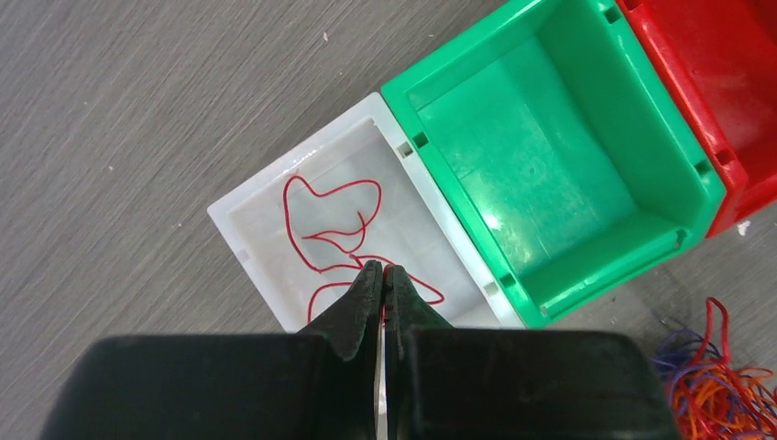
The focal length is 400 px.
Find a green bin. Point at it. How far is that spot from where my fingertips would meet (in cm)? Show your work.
Where the fingertips would meet: pixel (381, 270), depth ≈ 14.9 cm
Green bin: pixel (557, 146), depth ≈ 27.4 cm
Ahead = object depth - fingertip depth = 27.4 - 14.9 = 12.5 cm
Right of the fingertips ≈ 12.0 cm
Down from the fingertips ≈ -7.1 cm
Straight-line distance = √(ahead² + right² + down²) = √(12.5² + 12.0² + (-7.1)²) = 18.7 cm
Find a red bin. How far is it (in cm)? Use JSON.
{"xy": [707, 38], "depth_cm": 25.6}
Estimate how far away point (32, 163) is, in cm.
32.3
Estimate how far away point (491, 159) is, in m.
0.280
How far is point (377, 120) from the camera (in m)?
0.212
